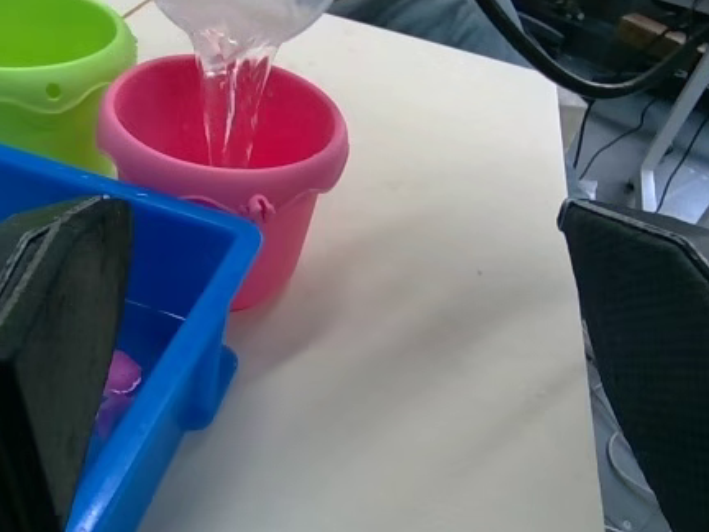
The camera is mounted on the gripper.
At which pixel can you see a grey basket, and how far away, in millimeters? No grey basket visible.
Estimate how far from the lens the round pink plastic bucket @ (224,137) is. Answer in millimeters. Leave out the unit. 298
